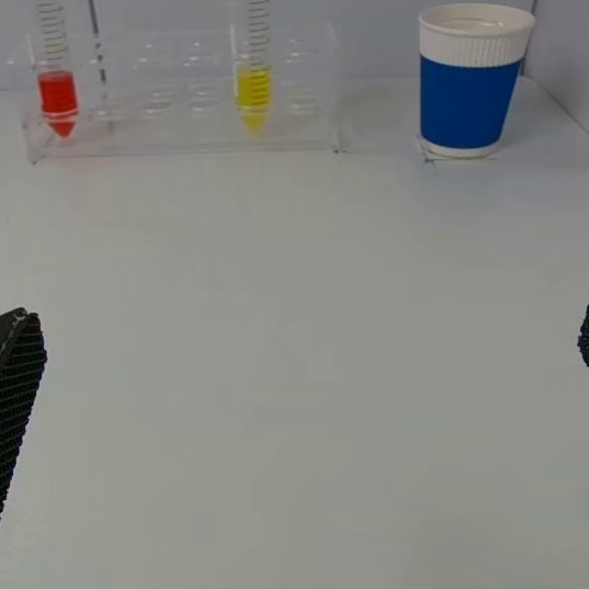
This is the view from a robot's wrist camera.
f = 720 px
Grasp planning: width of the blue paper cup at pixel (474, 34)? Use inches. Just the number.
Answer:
2.5
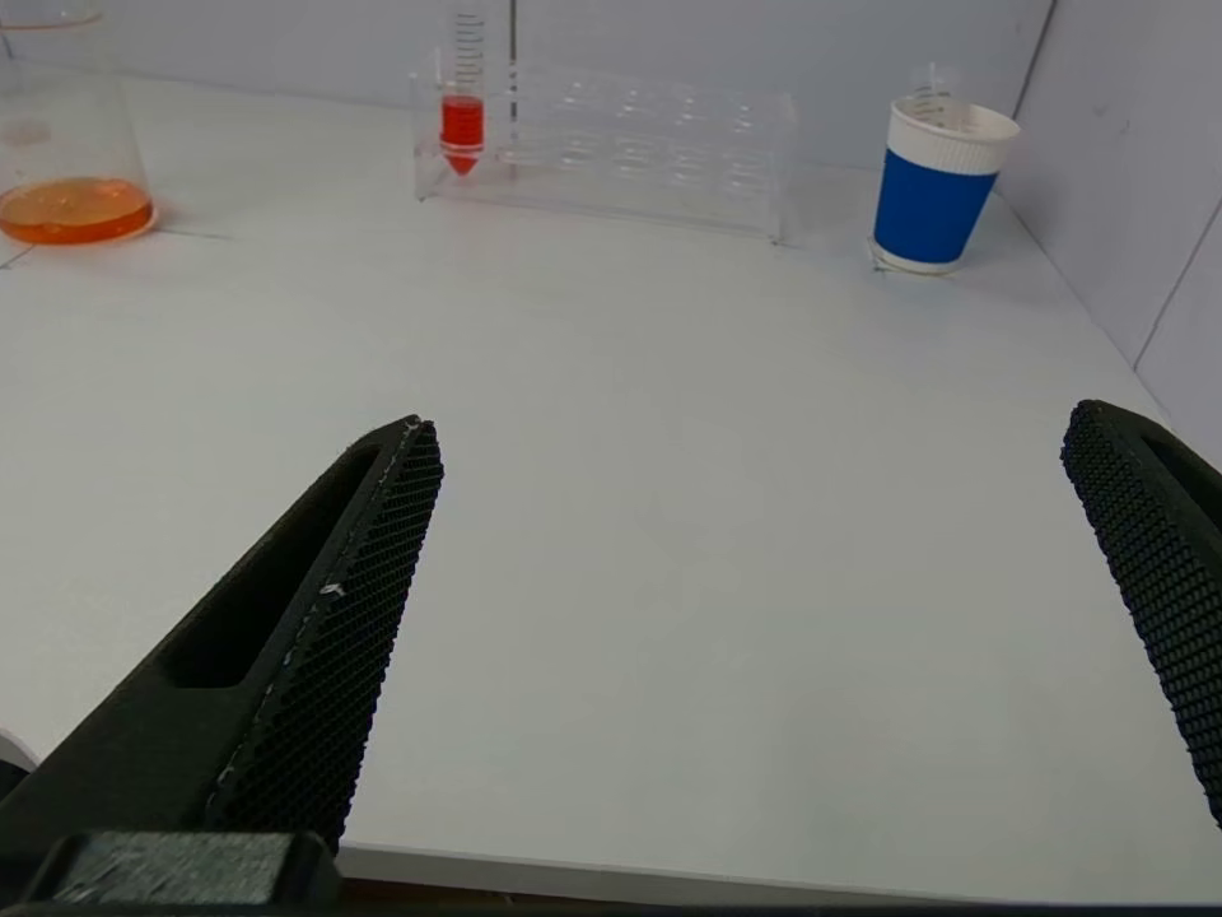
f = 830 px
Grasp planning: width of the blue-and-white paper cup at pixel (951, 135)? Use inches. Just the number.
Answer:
2.5
